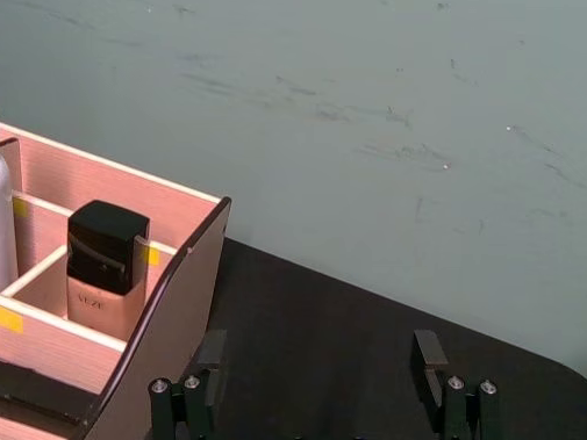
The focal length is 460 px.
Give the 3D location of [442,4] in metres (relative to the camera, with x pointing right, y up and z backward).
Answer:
(0.120, 0.175, -0.359)

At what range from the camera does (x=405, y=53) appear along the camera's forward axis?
385 mm

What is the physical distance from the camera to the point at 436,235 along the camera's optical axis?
1.513ft

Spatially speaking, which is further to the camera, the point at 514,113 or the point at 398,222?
the point at 398,222

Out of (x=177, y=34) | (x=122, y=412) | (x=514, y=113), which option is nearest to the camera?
(x=122, y=412)

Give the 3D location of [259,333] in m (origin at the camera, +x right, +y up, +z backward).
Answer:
(-0.029, -0.100, -0.406)

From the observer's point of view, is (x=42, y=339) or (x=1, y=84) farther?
(x=1, y=84)

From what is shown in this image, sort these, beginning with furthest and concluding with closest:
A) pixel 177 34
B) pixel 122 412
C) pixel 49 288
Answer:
1. pixel 177 34
2. pixel 49 288
3. pixel 122 412

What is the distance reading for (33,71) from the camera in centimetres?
50.2

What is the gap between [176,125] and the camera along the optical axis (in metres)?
0.484

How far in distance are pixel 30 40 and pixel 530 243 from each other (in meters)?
0.557

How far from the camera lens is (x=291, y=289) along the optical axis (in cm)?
46.3

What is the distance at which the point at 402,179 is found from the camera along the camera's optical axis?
442mm

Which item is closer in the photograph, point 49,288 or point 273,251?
point 49,288

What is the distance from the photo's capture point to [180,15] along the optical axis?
424 millimetres

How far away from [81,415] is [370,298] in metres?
0.302

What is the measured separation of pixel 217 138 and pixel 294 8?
0.154 metres

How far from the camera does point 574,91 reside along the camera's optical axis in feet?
1.190

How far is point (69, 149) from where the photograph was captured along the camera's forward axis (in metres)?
0.329

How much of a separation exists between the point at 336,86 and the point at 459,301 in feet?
0.864

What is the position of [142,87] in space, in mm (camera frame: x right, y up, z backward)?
(-158, 139, -473)

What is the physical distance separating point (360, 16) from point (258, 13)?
0.304ft

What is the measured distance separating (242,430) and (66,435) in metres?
0.123
